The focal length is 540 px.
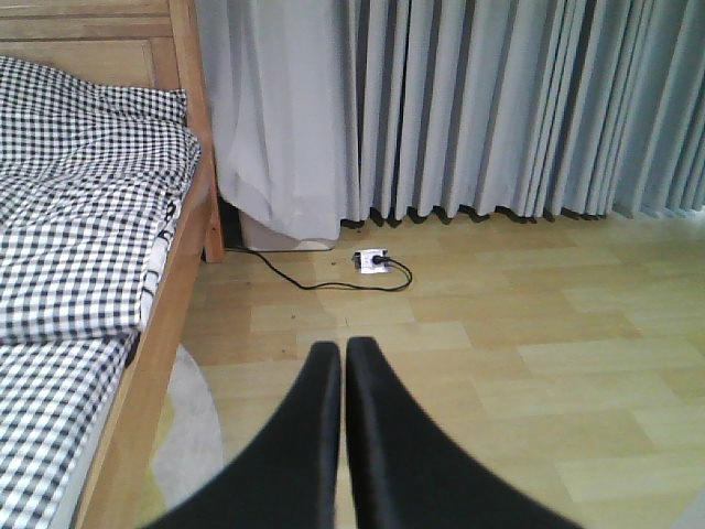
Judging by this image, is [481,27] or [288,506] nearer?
[288,506]

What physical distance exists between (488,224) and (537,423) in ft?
3.28

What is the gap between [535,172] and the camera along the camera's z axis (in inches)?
80.64

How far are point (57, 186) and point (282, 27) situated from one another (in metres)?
0.87

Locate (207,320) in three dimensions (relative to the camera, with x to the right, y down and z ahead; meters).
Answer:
(-0.395, 0.233, 1.631)

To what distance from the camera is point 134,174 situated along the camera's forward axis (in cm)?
116.9

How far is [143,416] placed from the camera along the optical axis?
0.91m

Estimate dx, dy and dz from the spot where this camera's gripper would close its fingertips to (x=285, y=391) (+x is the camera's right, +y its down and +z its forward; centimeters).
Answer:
(-13.7, 34.7, 126.0)

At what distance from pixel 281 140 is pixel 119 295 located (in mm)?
1025

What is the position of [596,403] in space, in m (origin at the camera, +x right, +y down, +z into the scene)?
(0.632, 0.399, 1.360)

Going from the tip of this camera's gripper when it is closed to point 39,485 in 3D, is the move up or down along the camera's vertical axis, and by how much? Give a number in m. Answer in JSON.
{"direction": "down", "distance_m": 0.240}

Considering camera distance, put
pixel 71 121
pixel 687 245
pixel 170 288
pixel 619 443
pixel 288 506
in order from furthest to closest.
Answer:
pixel 687 245 > pixel 71 121 > pixel 619 443 > pixel 170 288 > pixel 288 506

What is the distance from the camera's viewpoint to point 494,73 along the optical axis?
191.6cm

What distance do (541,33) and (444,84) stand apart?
35.8 centimetres

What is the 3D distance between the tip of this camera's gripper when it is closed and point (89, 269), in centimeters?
82.6

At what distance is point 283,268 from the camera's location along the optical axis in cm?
187.6

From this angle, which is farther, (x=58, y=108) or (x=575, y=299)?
(x=575, y=299)

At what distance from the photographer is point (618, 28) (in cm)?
185.5

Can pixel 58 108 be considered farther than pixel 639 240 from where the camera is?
No

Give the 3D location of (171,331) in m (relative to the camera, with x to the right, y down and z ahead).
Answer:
(-0.346, 0.183, 1.126)

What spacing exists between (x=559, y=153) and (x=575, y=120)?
0.13 meters

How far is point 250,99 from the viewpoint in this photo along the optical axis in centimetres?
171.7

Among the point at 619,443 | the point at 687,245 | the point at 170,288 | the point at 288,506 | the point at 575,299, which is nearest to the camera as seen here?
the point at 288,506

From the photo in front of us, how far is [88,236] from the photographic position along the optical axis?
0.90 m

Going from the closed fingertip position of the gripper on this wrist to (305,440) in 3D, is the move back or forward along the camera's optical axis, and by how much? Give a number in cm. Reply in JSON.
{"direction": "back", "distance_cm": 4.1}

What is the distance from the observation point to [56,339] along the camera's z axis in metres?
0.80

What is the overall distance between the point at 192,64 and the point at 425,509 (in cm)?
165.8
